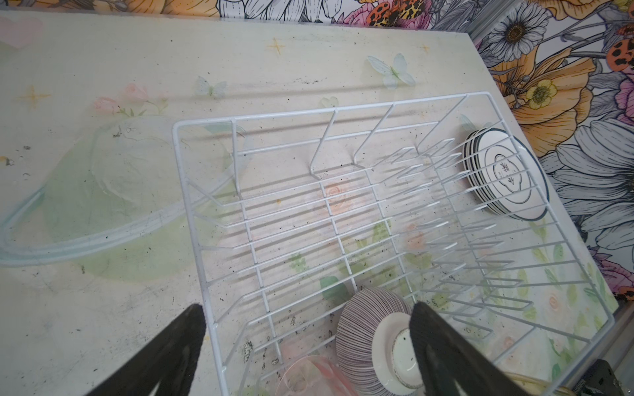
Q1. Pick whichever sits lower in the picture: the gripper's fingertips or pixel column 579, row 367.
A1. pixel column 579, row 367

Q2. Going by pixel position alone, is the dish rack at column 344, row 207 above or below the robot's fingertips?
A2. above

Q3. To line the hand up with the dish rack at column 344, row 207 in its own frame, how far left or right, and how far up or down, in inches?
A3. right by 2.3; down by 3.4

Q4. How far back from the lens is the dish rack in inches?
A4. 13.5

